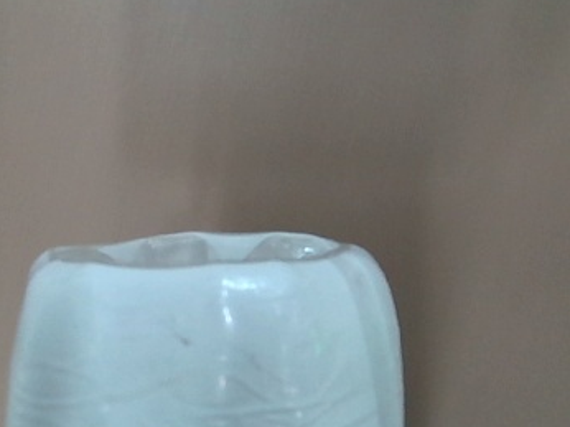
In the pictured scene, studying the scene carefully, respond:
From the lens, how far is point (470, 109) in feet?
0.719

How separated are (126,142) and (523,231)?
0.467 ft

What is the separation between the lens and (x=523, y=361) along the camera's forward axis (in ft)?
0.790

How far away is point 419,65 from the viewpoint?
0.215 meters

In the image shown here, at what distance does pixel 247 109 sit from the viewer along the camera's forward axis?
21.4cm

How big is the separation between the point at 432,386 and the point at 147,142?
13.8 cm

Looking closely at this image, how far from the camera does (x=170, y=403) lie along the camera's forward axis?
0.136 m

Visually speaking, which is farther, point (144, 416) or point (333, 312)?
point (333, 312)

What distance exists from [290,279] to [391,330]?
0.134ft

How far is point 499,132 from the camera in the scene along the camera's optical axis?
0.222m

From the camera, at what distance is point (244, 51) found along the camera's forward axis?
0.690 ft

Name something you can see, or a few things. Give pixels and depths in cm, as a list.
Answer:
- can [205, 396]: 13.7 cm

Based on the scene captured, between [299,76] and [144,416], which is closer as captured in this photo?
[144,416]

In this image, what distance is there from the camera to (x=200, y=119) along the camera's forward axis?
0.214 meters

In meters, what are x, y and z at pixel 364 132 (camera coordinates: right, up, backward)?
(0.027, 0.027, -0.219)

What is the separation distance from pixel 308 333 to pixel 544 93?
0.128m

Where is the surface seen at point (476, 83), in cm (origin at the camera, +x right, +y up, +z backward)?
(6.4, 4.3, -21.7)
